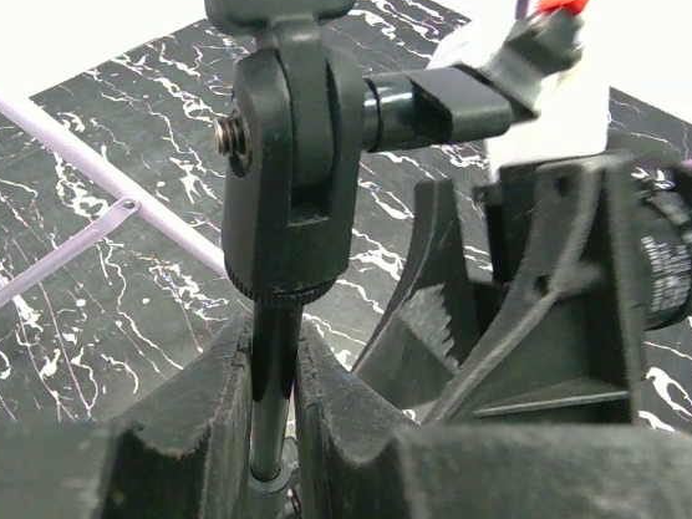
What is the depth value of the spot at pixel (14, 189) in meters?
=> 0.445 meters.
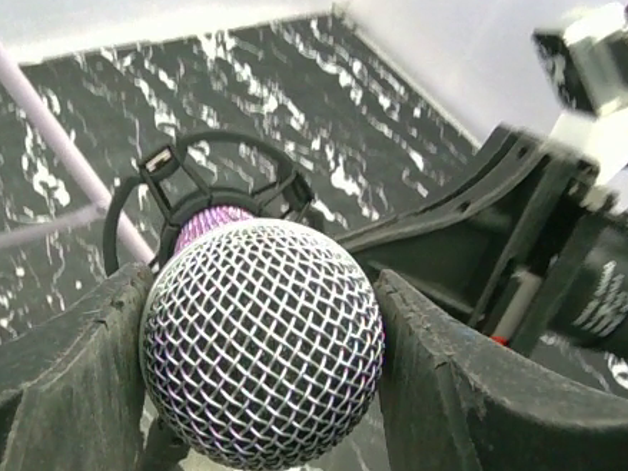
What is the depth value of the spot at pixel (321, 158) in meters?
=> 0.725 meters.
